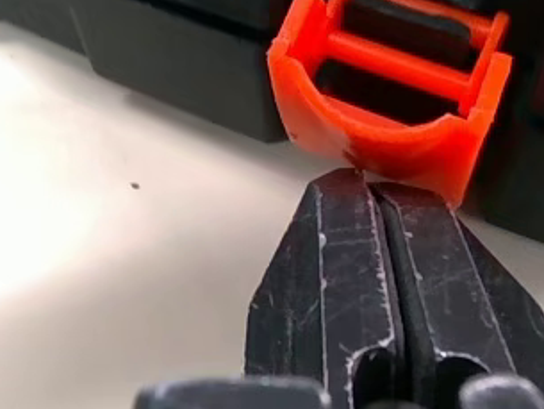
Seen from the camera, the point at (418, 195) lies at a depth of 9 cm.
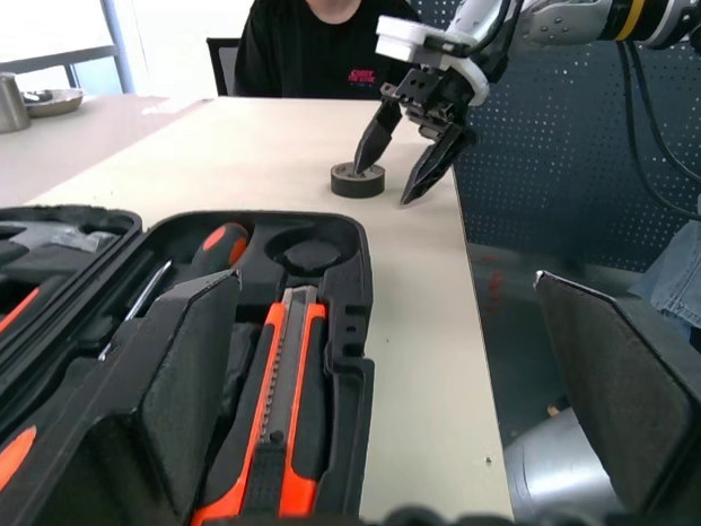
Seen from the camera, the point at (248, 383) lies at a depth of 18 cm.
